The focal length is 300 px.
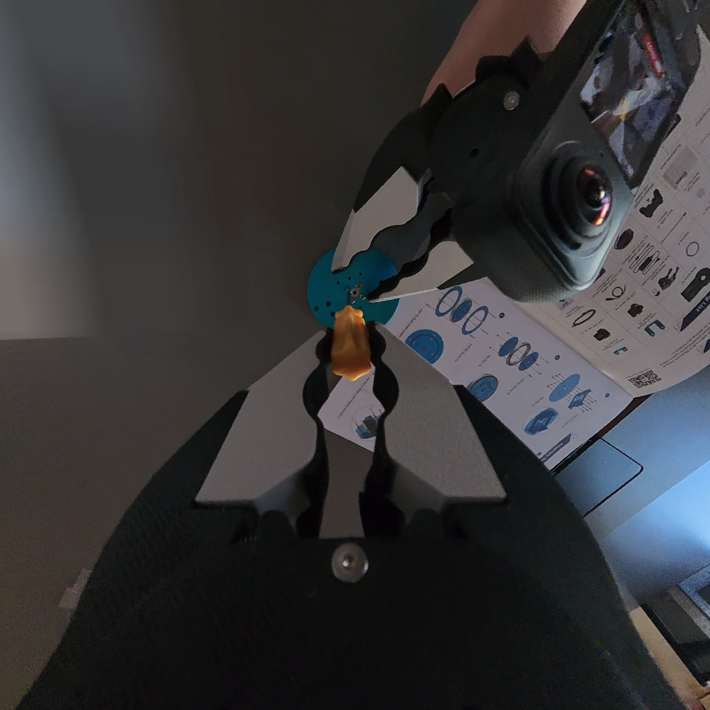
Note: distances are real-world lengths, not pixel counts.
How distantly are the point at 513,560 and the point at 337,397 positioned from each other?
0.835 feet

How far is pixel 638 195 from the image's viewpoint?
0.758ft

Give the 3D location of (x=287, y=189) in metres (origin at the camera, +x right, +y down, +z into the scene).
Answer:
(-0.051, -0.125, 0.225)

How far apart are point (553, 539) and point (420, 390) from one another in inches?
1.87

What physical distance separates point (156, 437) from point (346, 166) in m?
0.314

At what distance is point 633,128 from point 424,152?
0.087 metres

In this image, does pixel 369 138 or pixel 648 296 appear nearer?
pixel 369 138

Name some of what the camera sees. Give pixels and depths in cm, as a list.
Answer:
- disc (326, 284): 25.0 cm
- dark laptop (599, 476): 37.4 cm
- screwdriver (349, 345): 12.0 cm

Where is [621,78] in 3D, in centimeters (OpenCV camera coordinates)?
(6.9, -7.2, 7.8)

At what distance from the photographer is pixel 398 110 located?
0.210 m

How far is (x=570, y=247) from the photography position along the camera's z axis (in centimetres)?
7.7

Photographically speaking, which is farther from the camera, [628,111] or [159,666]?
[628,111]

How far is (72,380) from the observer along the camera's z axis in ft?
0.908

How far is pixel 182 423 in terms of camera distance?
305mm

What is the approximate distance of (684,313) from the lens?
267 millimetres

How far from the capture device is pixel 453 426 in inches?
3.19

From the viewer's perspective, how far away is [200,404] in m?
0.296

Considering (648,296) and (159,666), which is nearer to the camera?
(159,666)
